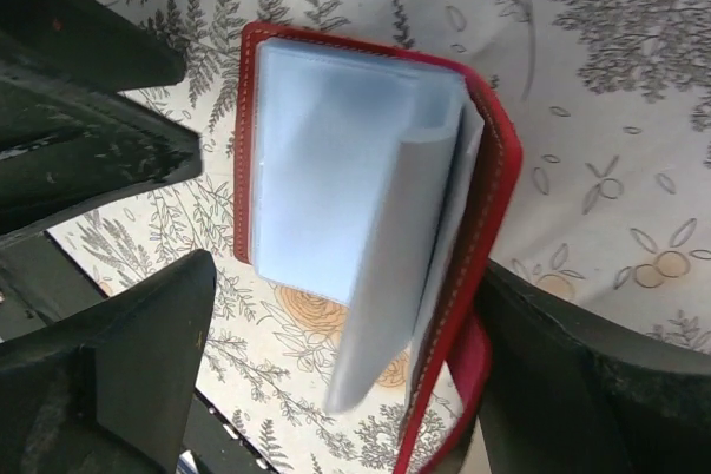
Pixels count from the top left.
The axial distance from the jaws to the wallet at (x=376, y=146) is 3.9 cm.
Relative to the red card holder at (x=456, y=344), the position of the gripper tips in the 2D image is higher.
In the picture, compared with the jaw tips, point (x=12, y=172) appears higher.
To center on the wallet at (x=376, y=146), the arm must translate right.
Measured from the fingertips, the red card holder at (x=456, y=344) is 4.2 cm away.
